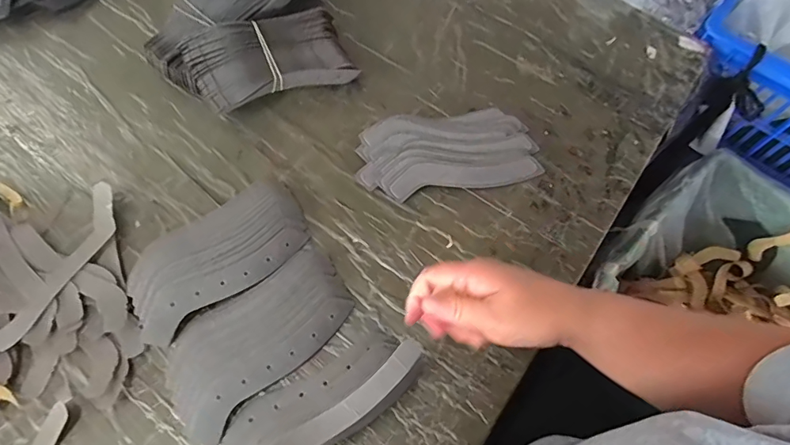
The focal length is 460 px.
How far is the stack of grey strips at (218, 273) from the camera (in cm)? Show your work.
Edge pixels: (133, 311), (295, 200)
Physical size ≈ 18.7 cm
Size in the image = √((295 − 133)² + (311 − 200)²) = 196 px
Distance = focal length × physical size / size in the image = 460 × 18.7 / 196 = 43.9 cm
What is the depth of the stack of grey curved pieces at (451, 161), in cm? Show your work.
Edge pixels: (356, 175), (538, 146)
Physical size ≈ 20.1 cm
Size in the image = √((538 − 356)² + (175 − 146)²) = 184 px
Distance = focal length × physical size / size in the image = 460 × 20.1 / 184 = 50.2 cm
